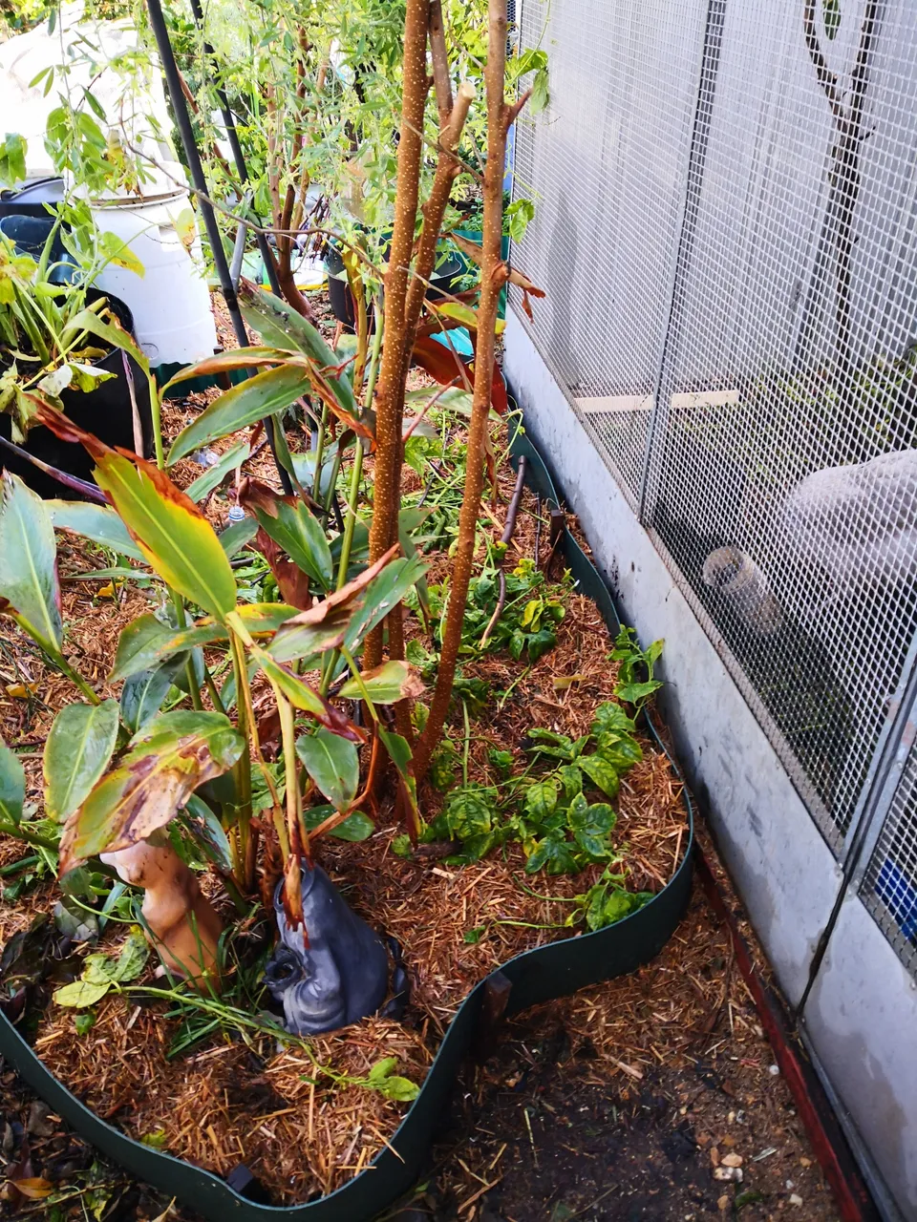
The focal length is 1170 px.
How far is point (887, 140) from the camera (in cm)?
125.4
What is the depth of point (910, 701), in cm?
125.2
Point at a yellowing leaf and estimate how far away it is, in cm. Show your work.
Position in the image: (151, 782)
Edge pixels: (60, 860), (226, 719)
Size in pixels = √((226 - 60)² + (860 - 719)²) = 218 px
Physical size ≈ 21.3 cm
Distance from the camera = focal length · physical size / size in pixels = 1170 · 21.3 / 218 = 114.3 cm
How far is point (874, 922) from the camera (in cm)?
132.8
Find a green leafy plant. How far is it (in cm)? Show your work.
Position in the image: (544, 799)
Edge pixels: (397, 853), (642, 753)
Size in pixels = √((642 - 397)² + (853 - 753)²) = 265 px
Physical size ≈ 37.9 cm
Distance from the camera = focal length · physical size / size in pixels = 1170 · 37.9 / 265 = 167.3 cm
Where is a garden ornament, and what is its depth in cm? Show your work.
Position in the image: (327, 962)
Edge pixels: (312, 869), (337, 1026)
Size in pixels = √((337 - 312)² + (1026 - 869)²) = 159 px
Physical size ≈ 19.6 cm
Distance from the camera = focal length · physical size / size in pixels = 1170 · 19.6 / 159 = 144.2 cm
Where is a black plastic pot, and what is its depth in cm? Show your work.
Position in the image: (346, 298)
Edge pixels: (328, 291), (463, 273)
Size in pixels = √((463 - 328)² + (291 - 273)²) = 136 px
Physical size ≈ 35.2 cm
Distance from the camera = focal length · physical size / size in pixels = 1170 · 35.2 / 136 = 302.8 cm
